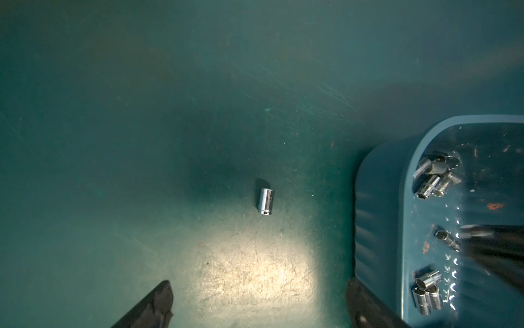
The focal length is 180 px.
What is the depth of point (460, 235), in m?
0.205
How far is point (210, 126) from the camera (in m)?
0.150
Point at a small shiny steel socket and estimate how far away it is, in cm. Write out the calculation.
Position in the image: (266, 193)
Edges: (264, 214), (267, 188)
Size in pixels = √((267 − 264)² + (214 − 188)²) = 26 px
Actual size ≈ 2.1 cm
Distance from the camera = focal length × actual size ÷ size in pixels = 180 × 2.1 ÷ 26 = 14.5 cm
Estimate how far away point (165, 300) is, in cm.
8.5
